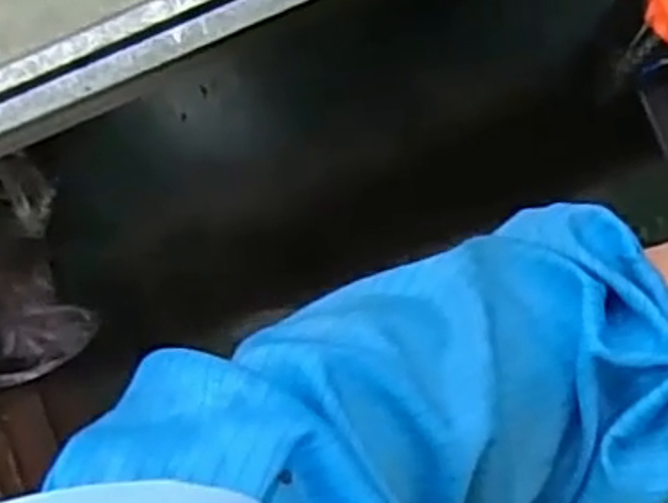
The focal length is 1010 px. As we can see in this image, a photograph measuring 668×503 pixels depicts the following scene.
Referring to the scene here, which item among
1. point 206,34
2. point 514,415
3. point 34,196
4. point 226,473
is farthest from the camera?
point 34,196

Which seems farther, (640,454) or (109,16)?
(109,16)

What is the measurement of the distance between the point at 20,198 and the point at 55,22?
76.2 centimetres

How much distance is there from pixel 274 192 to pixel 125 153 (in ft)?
0.709

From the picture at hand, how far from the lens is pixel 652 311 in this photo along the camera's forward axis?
1.049 feet

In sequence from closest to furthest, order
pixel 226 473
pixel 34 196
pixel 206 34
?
1. pixel 226 473
2. pixel 206 34
3. pixel 34 196

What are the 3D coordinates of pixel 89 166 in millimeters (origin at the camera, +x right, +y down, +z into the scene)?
(-342, -121, 1432)

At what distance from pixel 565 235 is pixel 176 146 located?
114.1cm

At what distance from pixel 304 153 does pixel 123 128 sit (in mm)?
254

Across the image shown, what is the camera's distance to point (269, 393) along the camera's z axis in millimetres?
270

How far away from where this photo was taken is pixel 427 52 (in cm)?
127.4

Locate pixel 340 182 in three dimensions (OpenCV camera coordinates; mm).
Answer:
(9, -99, 1428)

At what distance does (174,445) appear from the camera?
0.263 metres

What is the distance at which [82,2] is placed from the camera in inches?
25.30

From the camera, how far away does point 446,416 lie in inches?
11.58

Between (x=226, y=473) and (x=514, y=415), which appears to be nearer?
(x=226, y=473)

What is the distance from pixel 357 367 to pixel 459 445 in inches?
1.47

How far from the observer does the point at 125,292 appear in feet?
4.942

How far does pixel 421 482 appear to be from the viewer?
29.6 cm

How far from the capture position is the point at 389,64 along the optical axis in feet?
4.296

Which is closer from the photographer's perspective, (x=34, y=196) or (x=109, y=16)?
(x=109, y=16)

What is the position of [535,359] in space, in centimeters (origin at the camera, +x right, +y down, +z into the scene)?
(6.4, 3.4, 32.0)

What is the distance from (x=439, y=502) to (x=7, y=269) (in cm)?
128.8
